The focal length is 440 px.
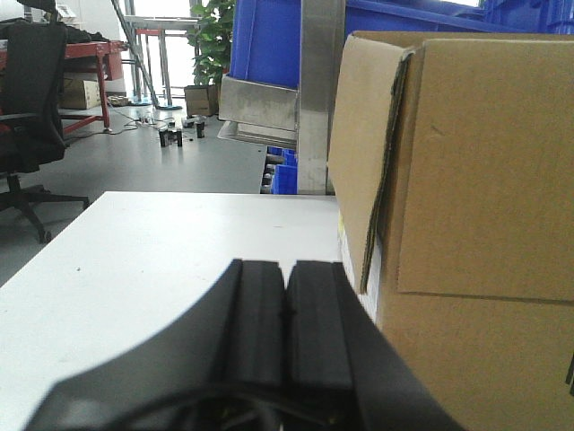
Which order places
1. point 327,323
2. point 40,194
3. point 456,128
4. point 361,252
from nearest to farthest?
point 327,323, point 456,128, point 361,252, point 40,194

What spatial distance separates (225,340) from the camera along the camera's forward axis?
0.077 meters

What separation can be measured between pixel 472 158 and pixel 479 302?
84 millimetres

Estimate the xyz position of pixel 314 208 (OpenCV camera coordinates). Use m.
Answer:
(0.058, 0.021, 0.679)

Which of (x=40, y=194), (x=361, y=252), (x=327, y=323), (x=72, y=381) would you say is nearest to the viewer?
(x=72, y=381)

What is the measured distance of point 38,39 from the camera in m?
2.061

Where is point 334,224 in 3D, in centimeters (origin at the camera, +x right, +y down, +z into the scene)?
(8.3, 4.3, 63.0)

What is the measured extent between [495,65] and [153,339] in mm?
201

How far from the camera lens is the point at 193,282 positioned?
19.43 inches

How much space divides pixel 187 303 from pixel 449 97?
1.099 ft

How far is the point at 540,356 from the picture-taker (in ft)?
0.846

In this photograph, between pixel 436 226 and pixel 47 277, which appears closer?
pixel 436 226

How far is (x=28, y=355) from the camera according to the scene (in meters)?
0.379

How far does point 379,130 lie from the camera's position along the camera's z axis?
255 millimetres

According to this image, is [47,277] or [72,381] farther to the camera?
[47,277]

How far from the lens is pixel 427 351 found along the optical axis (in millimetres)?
268

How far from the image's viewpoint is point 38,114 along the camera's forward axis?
192.3 cm

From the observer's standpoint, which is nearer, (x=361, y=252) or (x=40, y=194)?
(x=361, y=252)

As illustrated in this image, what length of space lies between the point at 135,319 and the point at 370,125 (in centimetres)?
29.7

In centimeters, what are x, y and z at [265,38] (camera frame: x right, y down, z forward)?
(-1.8, -26.0, 73.7)

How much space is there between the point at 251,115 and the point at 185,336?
2.257ft

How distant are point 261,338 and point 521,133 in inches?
7.55

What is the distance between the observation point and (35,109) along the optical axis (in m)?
1.955
